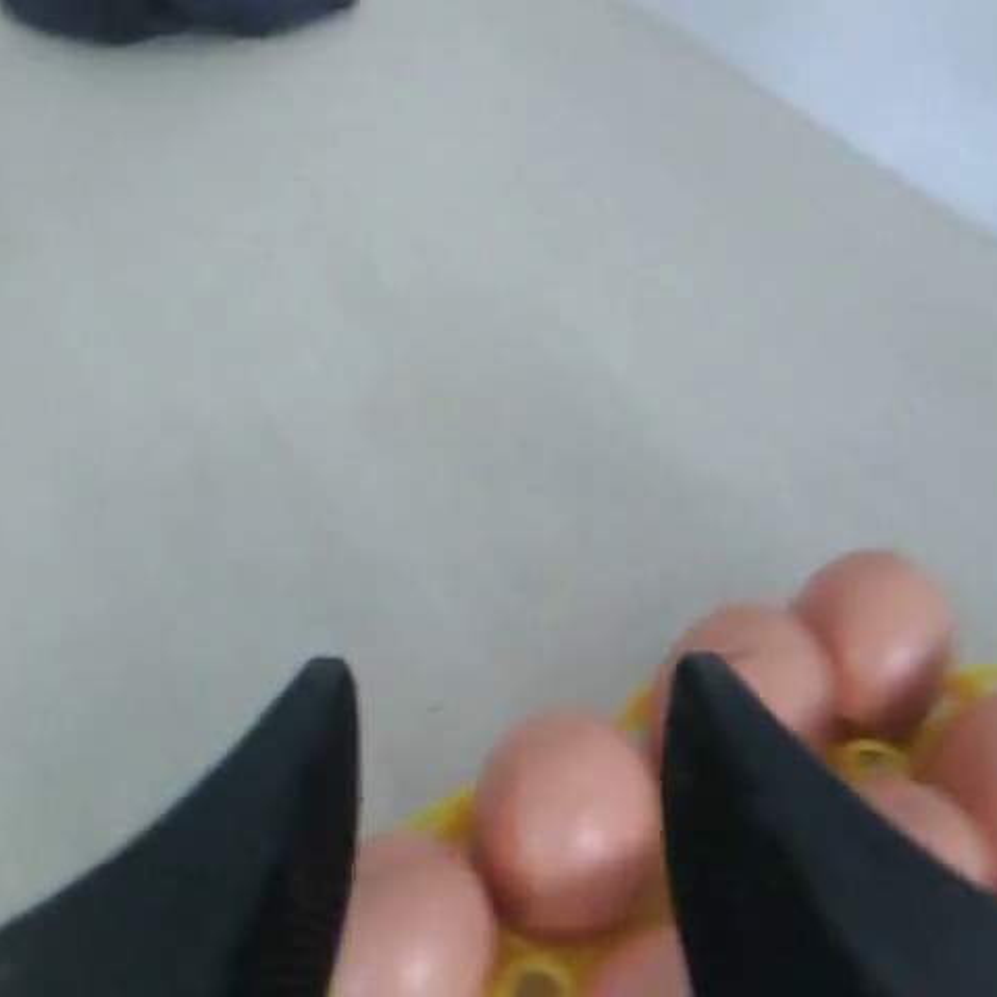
I need to move sideways to line up with the tray seen at [446, 816], and the move is 1.6 cm left.
Along the tool axis, the tray seen at [446, 816] sits beyond the tool tip by 9.0 cm.
The gripper-frame vertical offset from the gripper line to the tray seen at [446, 816] comes out to 8.8 cm down.
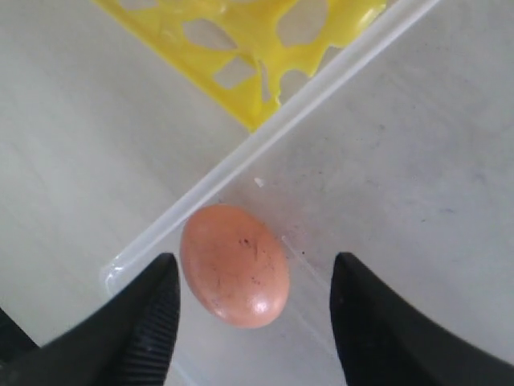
I need to move sideways to line up with the yellow tray seen at [250, 48], and the move is 0.1 cm left.
Along the tool axis, the yellow tray seen at [250, 48] sits beyond the tool tip by 7.7 cm.
The gripper-frame vertical offset from the gripper line to the yellow tray seen at [250, 48] comes out to 6.3 cm up.
